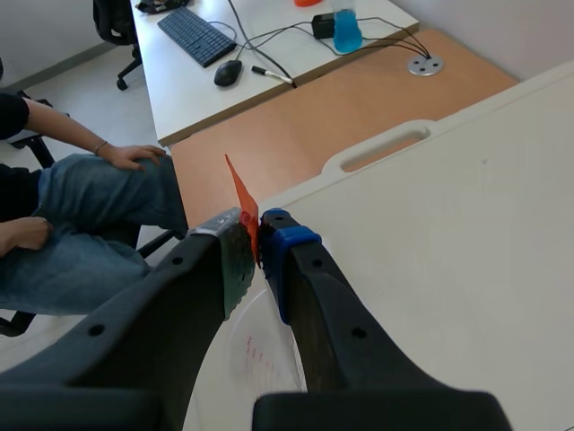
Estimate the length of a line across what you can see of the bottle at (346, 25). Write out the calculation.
Physical size ≈ 5.1 cm
Edges: (334, 26), (357, 25)
Size in pixels = √((357 - 334)² + (26 - 25)²) = 23 px
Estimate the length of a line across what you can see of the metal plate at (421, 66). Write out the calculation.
Physical size ≈ 7.2 cm
Edges: (408, 65), (443, 65)
Size in pixels = 443 - 408 = 35 px
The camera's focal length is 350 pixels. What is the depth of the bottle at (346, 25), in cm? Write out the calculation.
Distance from the camera = focal length · physical size / size in pixels = 350 · 5.1 / 23 = 77.6 cm
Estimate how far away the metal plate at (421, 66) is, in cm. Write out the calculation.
Distance from the camera = focal length · physical size / size in pixels = 350 · 7.2 / 35 = 72.0 cm
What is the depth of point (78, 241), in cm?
92.1
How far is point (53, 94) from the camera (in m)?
2.60
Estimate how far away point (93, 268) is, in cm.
87.6
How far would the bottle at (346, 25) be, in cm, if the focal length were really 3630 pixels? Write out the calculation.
Distance from the camera = focal length · physical size / size in pixels = 3630 · 5.1 / 23 = 804.9 cm
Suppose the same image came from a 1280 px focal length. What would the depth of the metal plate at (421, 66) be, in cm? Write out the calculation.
Distance from the camera = focal length · physical size / size in pixels = 1280 · 7.2 / 35 = 263.3 cm
